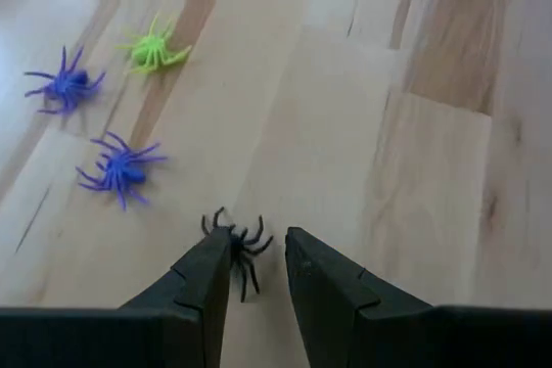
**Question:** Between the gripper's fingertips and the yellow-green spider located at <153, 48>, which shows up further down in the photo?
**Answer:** The gripper's fingertips.

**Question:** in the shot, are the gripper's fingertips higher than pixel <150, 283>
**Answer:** Yes.

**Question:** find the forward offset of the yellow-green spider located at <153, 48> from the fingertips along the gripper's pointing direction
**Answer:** 69mm.

